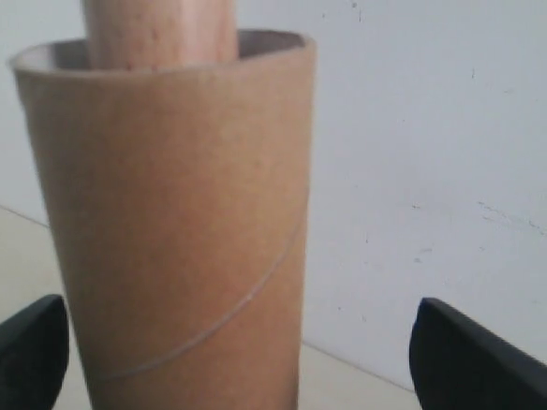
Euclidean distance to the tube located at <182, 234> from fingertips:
61 mm
